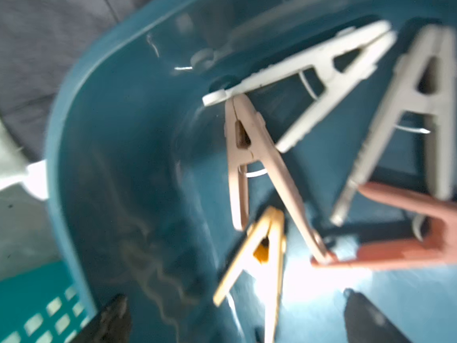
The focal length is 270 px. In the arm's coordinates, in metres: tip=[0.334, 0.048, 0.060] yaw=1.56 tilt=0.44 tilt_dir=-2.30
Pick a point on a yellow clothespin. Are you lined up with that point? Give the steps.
Yellow clothespin: at (258, 258)
Going straight down, the gripper lands at: (258, 256)
Gap right in the image ~ 0.000 m
Gap up in the image ~ -0.001 m
Image right, in the arm's axes = (cos(yaw), sin(yaw)) = (cos(1.56), sin(1.56)) = (0.011, 1.000)
Image up, in the arm's axes = (-sin(yaw), cos(yaw)) = (-1.000, 0.011)
Move = gap right * image right + gap up * image up = 0.000 * (0.011, 1.000) + (-0.001) * (-1.000, 0.011) = (0.001, 0.000) m
Target = tip + move = (0.334, 0.048) + (0.001, 0.000) = (0.335, 0.048) m
Distance to move = sqrt(0.001**2 + 0.000**2) = 0.001 m
Lined up (within 0.02 m)? 0.001 < 0.02, so yes
